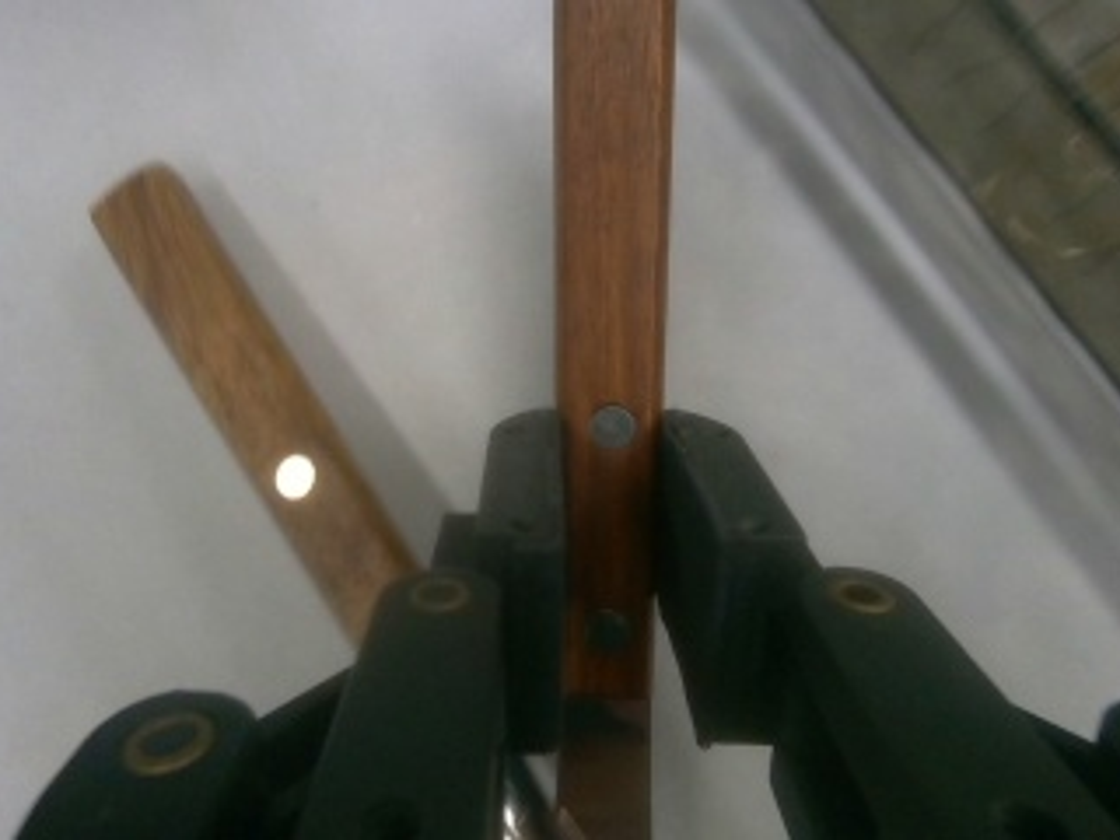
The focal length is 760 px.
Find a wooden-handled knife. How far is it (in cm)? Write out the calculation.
Location: (610, 225)
Edges: (565, 420), (659, 420)
Size in the image = 659 - 565 = 94 px
True size ~ 1.1 cm
Depth = focal length * true size / size in the image = 760 * 1.1 / 94 = 8.9 cm
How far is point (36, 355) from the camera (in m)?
0.133
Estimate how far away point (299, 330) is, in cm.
13.3
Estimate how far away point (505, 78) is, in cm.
14.0
